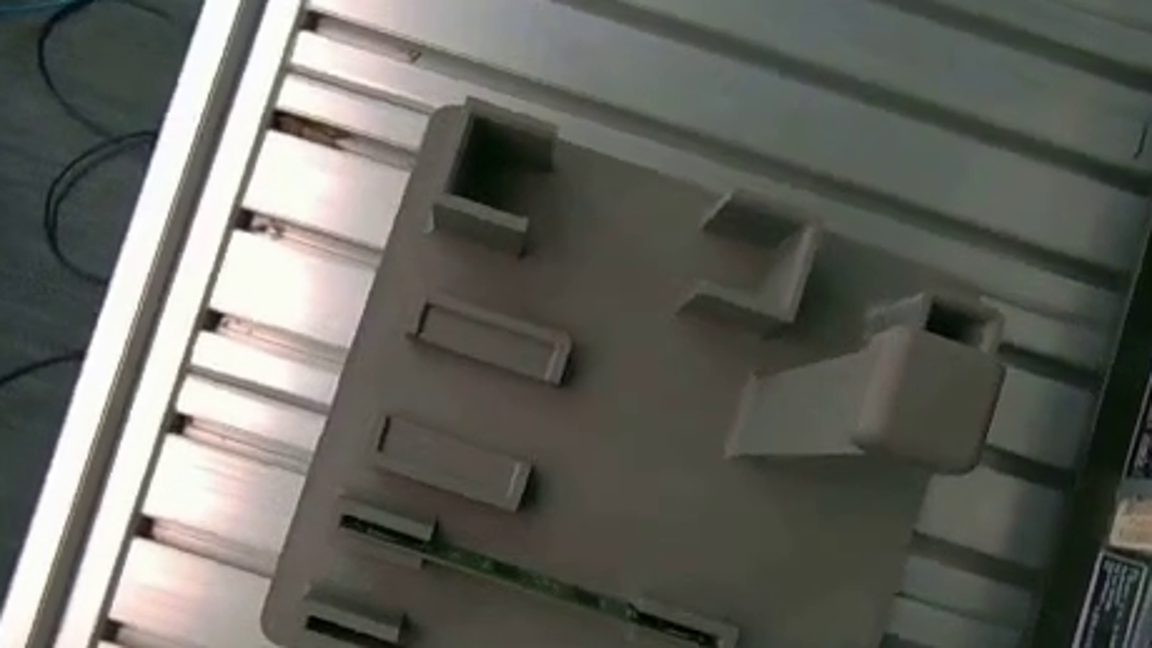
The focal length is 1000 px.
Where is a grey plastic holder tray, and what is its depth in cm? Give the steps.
Pixel: (644, 419)
Opposite edges: (349, 362), (904, 551)
Size in pixels = √((904 - 349)² + (551 - 362)²) = 586 px
Actual size ≈ 21.5 cm
Depth = focal length × actual size / size in pixels = 1000 × 21.5 / 586 = 36.7 cm
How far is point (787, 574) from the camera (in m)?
0.363
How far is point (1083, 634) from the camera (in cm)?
35.3
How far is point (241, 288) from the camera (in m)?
0.368
